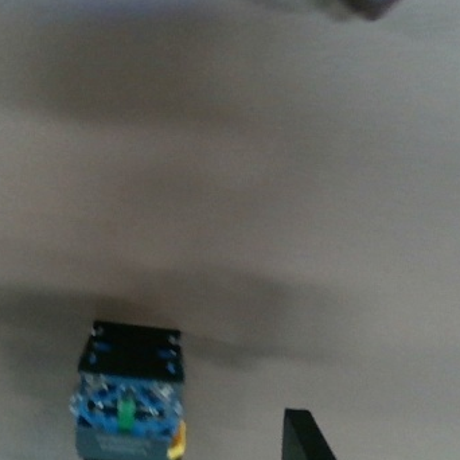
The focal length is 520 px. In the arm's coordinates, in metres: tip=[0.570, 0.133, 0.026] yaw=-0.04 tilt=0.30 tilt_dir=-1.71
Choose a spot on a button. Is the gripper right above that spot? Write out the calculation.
Button: at (127, 436)
Going straight down, the gripper lands at: (136, 403)
Offset right in the image ≈ -0.003 m
Offset up in the image ≈ -0.013 m
Image right, in the arm's axes = (cos(yaw), sin(yaw)) = (cos(-0.04), sin(-0.04)) = (0.999, -0.040)
Image up, in the arm's axes = (-sin(yaw), cos(yaw)) = (0.040, 0.999)
Move = offset right × image right + offset up × image up = -0.003 × (0.999, -0.040) + (-0.013) × (0.040, 0.999) = (-0.004, -0.013) m
New position = tip + move = (0.570, 0.133) + (-0.004, -0.013) = (0.566, 0.120) m
Length of the move = √((-0.004)² + (-0.013)²) = 0.014 m
Lined up (within 0.02 m)? 0.014 < 0.02, so yes
